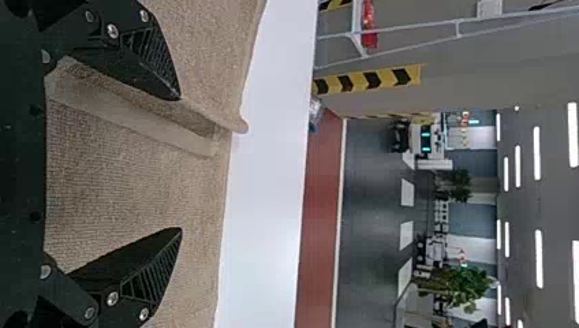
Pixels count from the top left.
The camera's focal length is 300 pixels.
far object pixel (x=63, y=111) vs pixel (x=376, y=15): pixel (x=376, y=15)
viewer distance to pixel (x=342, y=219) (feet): 10
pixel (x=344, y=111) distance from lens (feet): 9
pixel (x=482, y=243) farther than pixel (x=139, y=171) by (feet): 40
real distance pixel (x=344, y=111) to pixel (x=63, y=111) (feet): 8
